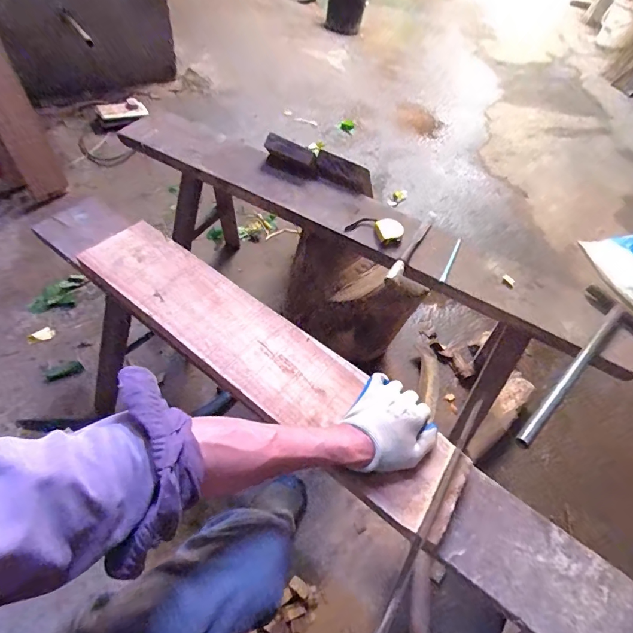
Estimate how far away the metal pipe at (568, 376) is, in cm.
67.1
